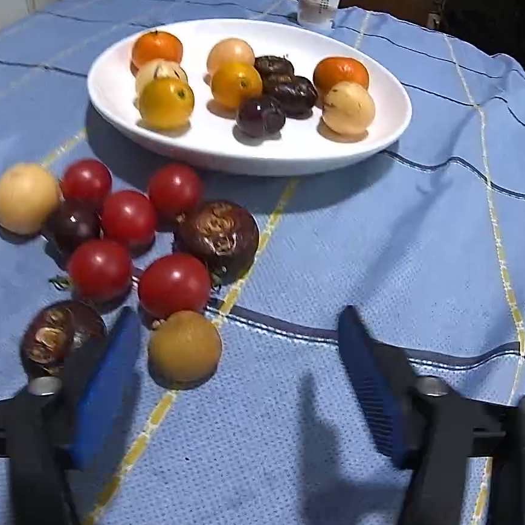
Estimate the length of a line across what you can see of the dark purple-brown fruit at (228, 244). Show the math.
Real span ≈ 3.9 cm
Opposite edges: (192, 211), (250, 264)
Apparent span = √((250 - 192)² + (264 - 211)²) = 79 px
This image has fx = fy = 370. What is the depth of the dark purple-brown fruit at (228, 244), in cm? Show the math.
Depth = focal length · real span / apparent span = 370 · 3.9 / 79 = 18.3 cm
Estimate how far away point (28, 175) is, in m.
0.181
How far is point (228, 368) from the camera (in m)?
0.150
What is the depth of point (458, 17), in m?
0.966
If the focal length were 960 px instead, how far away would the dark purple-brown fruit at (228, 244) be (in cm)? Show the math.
Depth = focal length · real span / apparent span = 960 · 3.9 / 79 = 47.4 cm
